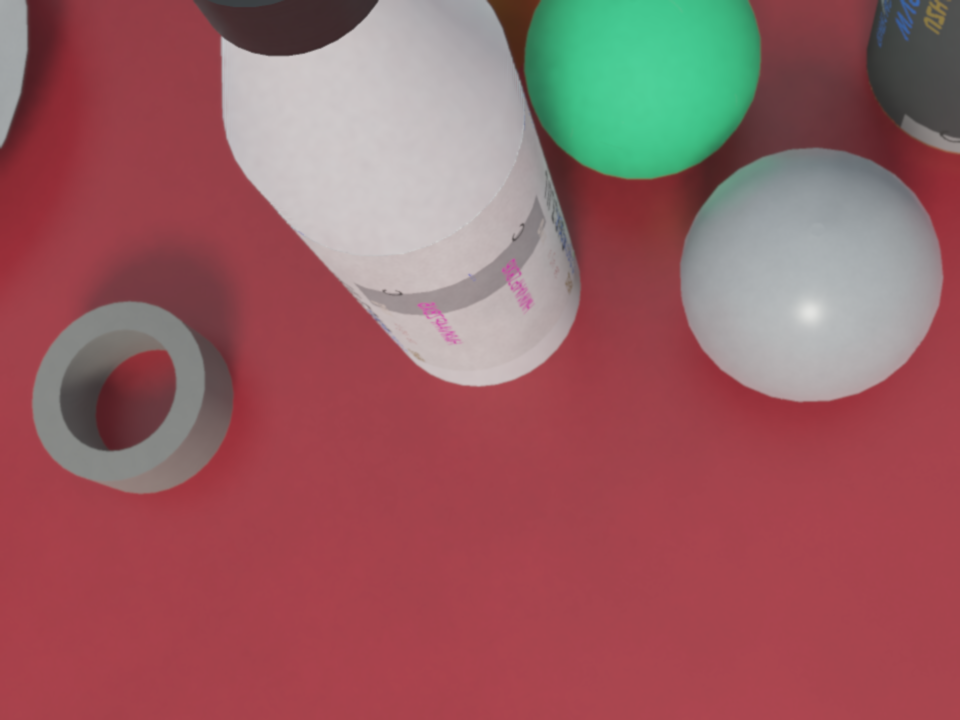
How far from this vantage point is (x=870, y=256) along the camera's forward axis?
0.244 meters

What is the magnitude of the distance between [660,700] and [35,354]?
192 mm

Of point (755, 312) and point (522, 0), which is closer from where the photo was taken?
point (755, 312)

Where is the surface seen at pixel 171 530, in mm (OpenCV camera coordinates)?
(-80, 44, 314)

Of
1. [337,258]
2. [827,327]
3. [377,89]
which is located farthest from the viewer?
[827,327]

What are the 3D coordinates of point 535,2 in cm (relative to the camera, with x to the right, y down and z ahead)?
(1.5, -9.6, 32.5)

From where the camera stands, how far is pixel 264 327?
32.5cm

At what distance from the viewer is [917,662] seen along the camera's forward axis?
27.2 centimetres

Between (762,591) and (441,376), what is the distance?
0.310ft

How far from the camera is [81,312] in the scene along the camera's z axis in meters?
0.336

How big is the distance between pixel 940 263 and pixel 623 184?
0.088m

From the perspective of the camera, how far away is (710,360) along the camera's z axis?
0.300 m

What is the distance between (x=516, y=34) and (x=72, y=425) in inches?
6.07

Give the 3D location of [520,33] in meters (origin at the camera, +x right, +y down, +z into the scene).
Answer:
(0.011, -0.087, 0.320)

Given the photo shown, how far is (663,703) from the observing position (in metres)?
0.280

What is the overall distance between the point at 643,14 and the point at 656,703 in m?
0.157

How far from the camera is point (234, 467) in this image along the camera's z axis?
0.316 meters

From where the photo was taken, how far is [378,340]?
31.8cm

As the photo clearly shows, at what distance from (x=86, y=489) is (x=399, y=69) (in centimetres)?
18.5

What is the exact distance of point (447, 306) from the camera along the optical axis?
9.75 inches

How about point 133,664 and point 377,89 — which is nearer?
point 377,89

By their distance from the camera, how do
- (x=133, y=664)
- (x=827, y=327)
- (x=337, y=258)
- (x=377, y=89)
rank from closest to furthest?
(x=377, y=89)
(x=337, y=258)
(x=827, y=327)
(x=133, y=664)

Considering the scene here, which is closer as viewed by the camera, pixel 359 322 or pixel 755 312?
pixel 755 312
